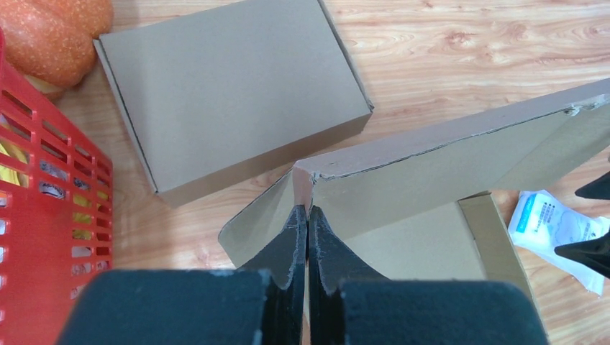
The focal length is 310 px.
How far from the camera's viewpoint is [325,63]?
14.59 inches

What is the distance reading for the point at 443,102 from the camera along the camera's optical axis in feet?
1.52

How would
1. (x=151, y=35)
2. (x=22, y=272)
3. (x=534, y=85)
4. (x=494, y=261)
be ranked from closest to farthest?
(x=22, y=272) < (x=151, y=35) < (x=494, y=261) < (x=534, y=85)

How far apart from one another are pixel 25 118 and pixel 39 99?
0.03m

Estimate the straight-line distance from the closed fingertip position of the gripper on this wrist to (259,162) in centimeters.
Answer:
22.0

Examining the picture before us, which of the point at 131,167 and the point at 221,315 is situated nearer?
the point at 221,315

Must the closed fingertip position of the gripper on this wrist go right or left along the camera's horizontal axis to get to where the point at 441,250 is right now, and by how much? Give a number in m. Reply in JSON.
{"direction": "right", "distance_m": 0.176}

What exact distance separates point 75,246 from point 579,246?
0.52 meters

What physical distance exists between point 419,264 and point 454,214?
0.09 metres

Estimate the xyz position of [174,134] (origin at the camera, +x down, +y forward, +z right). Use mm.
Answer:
(-43, 326, -143)

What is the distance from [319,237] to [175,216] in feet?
1.04

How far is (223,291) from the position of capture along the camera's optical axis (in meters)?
0.03

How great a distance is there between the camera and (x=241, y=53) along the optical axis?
13.97 inches

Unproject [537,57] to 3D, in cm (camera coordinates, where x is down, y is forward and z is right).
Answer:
(-19.5, 50.9, 37.6)

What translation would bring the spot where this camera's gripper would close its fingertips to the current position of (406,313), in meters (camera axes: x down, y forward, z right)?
(-0.004, -0.119, 0.011)

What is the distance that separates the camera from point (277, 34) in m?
0.37

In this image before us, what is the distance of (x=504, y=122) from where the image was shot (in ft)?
0.61

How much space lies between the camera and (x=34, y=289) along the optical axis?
196 millimetres

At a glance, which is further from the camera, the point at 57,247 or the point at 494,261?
the point at 494,261

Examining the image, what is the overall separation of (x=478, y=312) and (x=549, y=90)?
61.9 centimetres

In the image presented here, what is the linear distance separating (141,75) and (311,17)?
207 mm

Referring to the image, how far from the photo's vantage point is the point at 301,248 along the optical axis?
9.6 centimetres

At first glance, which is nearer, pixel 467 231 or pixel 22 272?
pixel 22 272

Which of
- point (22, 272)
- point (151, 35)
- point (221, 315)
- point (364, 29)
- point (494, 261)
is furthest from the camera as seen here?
point (364, 29)

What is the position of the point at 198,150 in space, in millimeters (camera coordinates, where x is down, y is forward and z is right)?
(-27, 328, -118)

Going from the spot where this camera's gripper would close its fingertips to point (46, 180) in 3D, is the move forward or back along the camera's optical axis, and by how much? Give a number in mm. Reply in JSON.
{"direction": "forward", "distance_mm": 67}

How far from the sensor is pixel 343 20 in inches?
18.01
